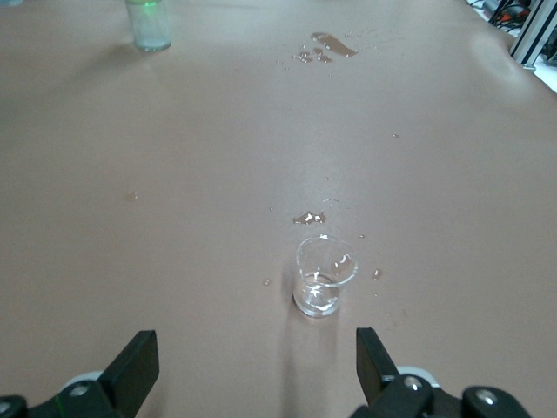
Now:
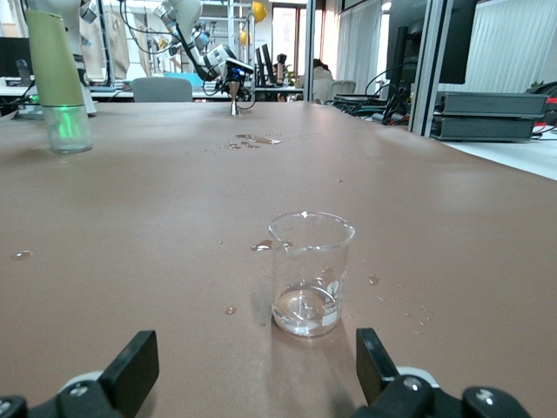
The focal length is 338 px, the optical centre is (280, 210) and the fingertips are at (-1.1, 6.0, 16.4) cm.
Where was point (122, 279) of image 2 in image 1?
[196, 236]
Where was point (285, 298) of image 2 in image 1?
[303, 284]
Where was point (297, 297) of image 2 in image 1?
[311, 287]
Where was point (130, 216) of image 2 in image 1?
[203, 160]
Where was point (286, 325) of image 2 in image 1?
[300, 306]
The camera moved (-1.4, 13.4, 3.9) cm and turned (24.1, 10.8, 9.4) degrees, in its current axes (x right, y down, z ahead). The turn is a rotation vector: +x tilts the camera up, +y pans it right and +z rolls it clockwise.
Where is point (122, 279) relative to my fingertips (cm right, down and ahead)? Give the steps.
In image 1: (196, 236)
Lens distortion: small
Without the rotation = (196, 236) rotated by (-24.1, -10.8, -9.4) degrees = (125, 425)
Parallax in y = 425 − 279 = 146 px
Pixels from centre = 425 − 210 = 215 px
Depth = (focal length × move down − pixels from centre × move ahead) / parallax = (338 × 13.4 − 215 × 3.9) / 146 = (4529.2 − 838.5) / 146 = 3690.7 / 146 = 25.3 cm
Right of the camera = (x − centre x) × depth / focal length = (122 − 280) × 25.3 / 338 = -11.8 cm
Down from the camera = (y − centre y) × depth / focal length = (279 − 210) × 25.3 / 338 = 5.2 cm
From the fingertips = (right, down, depth) − fingertips = (-11.8, 5.2, 25.3) − (-1.1, 6.0, 16.4) = (-10.7, -0.8, 8.9) cm
Between the fingers? no
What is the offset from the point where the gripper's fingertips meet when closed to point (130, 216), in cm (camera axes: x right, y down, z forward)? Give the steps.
In image 1: (203, 160)
Lens distortion: small
Without the rotation = (203, 160) rotated by (-24.1, -10.8, -9.4) degrees = (132, 327)
Parallax in y = 327 − 216 = 111 px
Pixels from centre = 327 − 210 = 117 px
Depth = (focal length × move down − pixels from centre × move ahead) / parallax = (338 × 13.4 − 117 × 3.9) / 111 = (4529.2 − 456.3) / 111 = 4072.9 / 111 = 36.7 cm
Right of the camera = (x − centre x) × depth / focal length = (130 − 280) × 36.7 / 338 = -16.3 cm
Down from the camera = (y − centre y) × depth / focal length = (216 − 210) × 36.7 / 338 = 0.7 cm
From the fingertips = (right, down, depth) − fingertips = (-16.3, 0.7, 36.7) − (-1.1, 6.0, 16.4) = (-15.2, -5.3, 20.3) cm
Between the fingers? no
